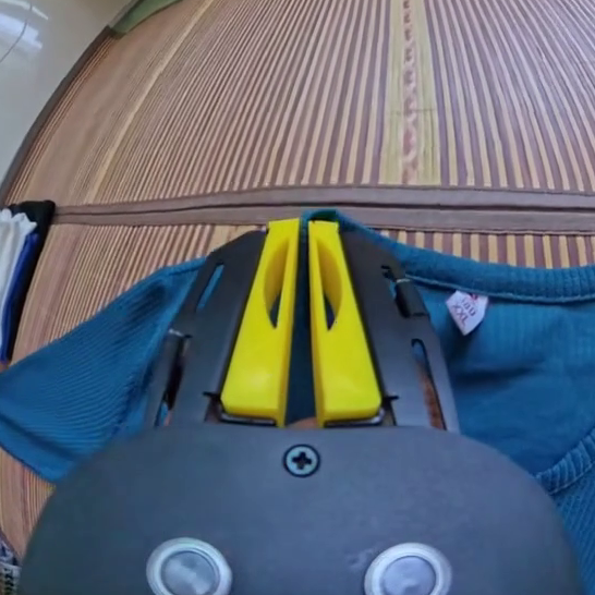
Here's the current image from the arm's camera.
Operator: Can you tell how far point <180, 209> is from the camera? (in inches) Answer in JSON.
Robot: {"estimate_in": 14.2}
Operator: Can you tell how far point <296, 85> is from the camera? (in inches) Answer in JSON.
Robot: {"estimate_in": 13.1}
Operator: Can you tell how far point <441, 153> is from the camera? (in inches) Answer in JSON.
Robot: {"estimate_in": 9.6}
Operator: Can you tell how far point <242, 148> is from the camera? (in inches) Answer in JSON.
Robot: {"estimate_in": 13.4}
